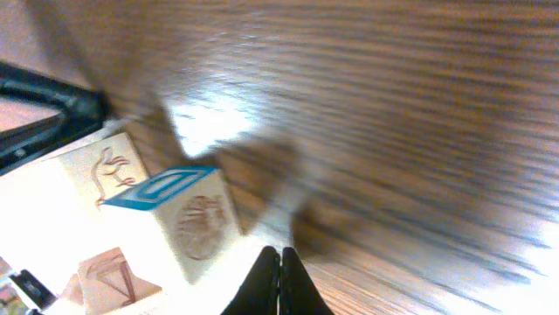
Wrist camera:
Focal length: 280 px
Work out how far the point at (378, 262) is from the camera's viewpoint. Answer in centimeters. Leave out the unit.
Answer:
8.1
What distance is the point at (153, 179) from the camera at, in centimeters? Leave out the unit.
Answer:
10.3
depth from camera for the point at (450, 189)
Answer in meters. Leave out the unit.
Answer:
0.063
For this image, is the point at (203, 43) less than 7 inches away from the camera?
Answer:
yes
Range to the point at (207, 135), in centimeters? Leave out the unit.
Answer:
9.8
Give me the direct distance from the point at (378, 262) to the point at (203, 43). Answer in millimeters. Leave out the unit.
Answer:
82
